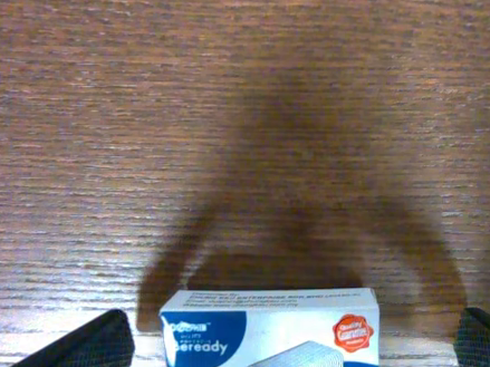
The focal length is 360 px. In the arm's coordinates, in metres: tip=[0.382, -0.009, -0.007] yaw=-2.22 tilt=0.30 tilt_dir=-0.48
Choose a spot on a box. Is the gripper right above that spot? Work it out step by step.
Box: at (261, 344)
Spot straight below the gripper: (295, 327)
Error right in the picture ≈ -0.008 m
Error up in the picture ≈ 0.002 m
Picture right, in the arm's axes = (cos(yaw), sin(yaw)) = (cos(-2.22), sin(-2.22)) = (-0.605, -0.797)
Picture up, in the arm's axes = (-sin(yaw), cos(yaw)) = (0.797, -0.605)
Move = error right × picture right + error up × picture up = -0.008 × (-0.605, -0.797) + 0.002 × (0.797, -0.605) = (0.006, 0.005) m
Goal = tip + move = (0.382, -0.009) + (0.006, 0.005) = (0.388, -0.004) m
Length of the move = √(0.006² + 0.005²) = 0.008 m
Lined up (within 0.02 m)? 0.008 < 0.02, so yes
